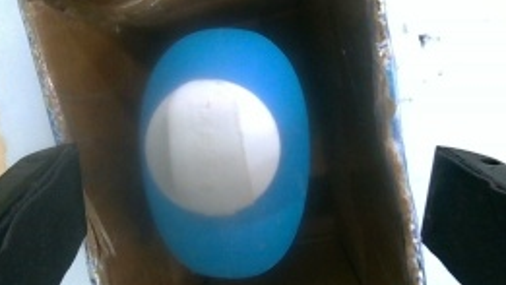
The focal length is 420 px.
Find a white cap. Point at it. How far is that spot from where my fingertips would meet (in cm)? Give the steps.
Where the fingertips would meet: at (247, 164), depth ≈ 11.4 cm
White cap: at (223, 152), depth ≈ 9.3 cm
Forward = object depth - fingertip depth = 9.3 - 11.4 = -2.1 cm
Right of the fingertips ≈ -0.7 cm
Down from the fingertips ≈ -0.4 cm
Distance = √(forward² + right² + down²) = √((-2.1)² + (-0.7)² + (-0.4)²) = 2.2 cm
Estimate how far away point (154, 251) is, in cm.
18.3
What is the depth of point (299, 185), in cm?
12.5
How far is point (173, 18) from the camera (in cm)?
21.9
